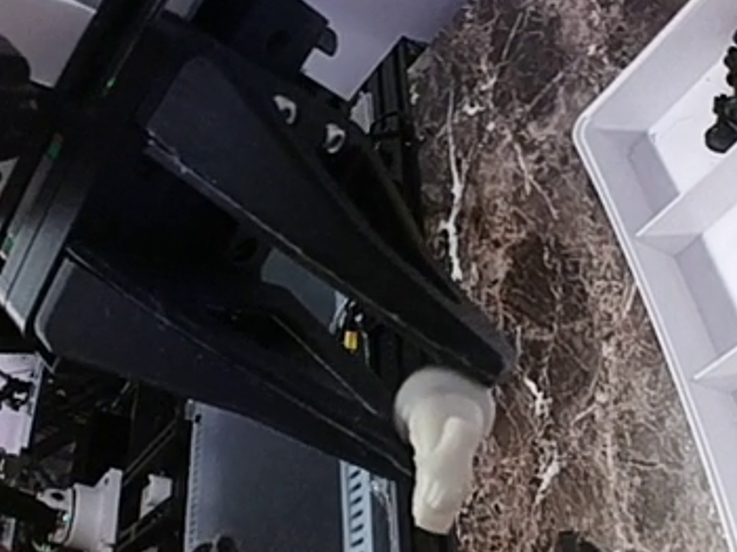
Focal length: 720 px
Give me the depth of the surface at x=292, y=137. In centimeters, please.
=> Approx. 12.3 centimeters.
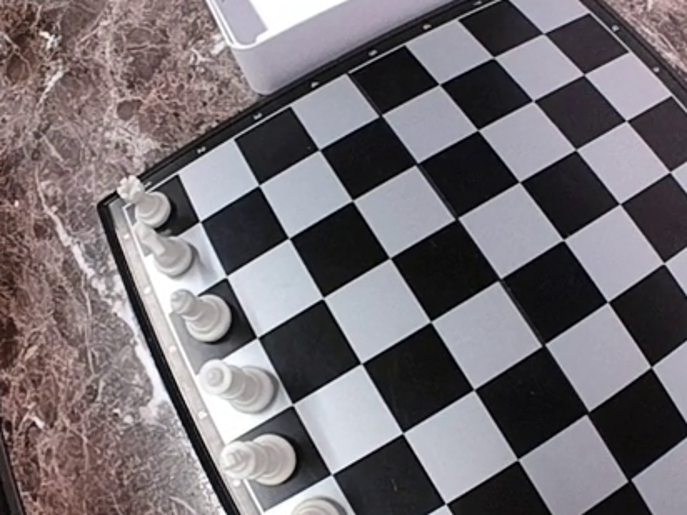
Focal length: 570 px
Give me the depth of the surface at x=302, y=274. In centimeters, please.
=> Approx. 23.7 centimeters.
